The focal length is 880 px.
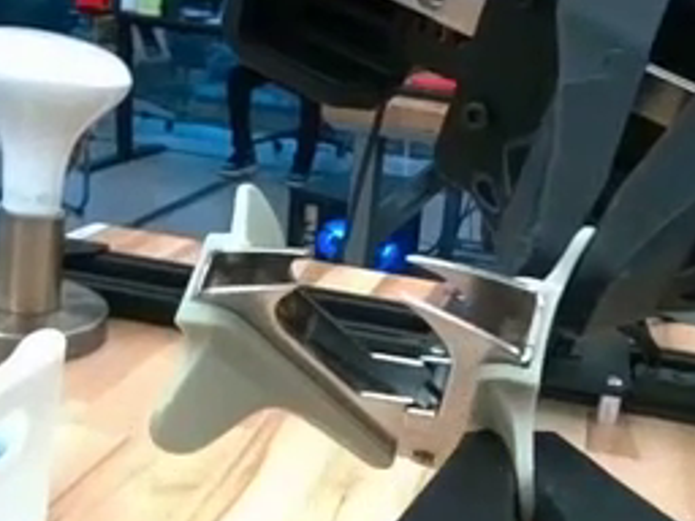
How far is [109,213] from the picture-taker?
11.681 feet

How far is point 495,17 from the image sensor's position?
161mm

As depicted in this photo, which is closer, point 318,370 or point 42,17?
point 318,370

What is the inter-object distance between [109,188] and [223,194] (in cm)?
47.2

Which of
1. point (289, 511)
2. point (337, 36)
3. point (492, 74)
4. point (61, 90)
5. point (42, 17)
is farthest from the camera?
point (42, 17)

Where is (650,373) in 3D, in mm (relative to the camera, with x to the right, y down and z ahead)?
(183, 68, 514)

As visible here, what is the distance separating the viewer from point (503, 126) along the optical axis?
167mm

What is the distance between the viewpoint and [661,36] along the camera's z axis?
0.545ft

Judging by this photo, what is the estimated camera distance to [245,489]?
40.7 cm

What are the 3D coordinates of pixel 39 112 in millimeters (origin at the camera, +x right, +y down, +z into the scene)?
(-162, -78, 493)

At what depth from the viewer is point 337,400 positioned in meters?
0.13

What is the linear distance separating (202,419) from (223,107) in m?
4.25

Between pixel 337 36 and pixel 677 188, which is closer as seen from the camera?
pixel 677 188

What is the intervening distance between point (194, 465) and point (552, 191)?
0.34 m

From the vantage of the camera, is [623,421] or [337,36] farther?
[623,421]

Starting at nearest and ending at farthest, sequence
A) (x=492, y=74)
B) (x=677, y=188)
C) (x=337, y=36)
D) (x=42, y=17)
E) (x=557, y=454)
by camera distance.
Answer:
(x=557, y=454) < (x=677, y=188) < (x=492, y=74) < (x=337, y=36) < (x=42, y=17)

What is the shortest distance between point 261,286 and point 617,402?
41.3cm

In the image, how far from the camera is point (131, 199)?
12.254 feet

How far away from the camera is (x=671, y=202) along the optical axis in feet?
0.38

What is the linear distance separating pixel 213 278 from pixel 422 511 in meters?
0.06

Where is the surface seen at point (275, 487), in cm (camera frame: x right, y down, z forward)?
(-3.3, 10.6, 41.1)

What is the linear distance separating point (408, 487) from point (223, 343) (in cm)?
30.7

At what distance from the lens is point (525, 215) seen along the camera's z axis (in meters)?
0.13
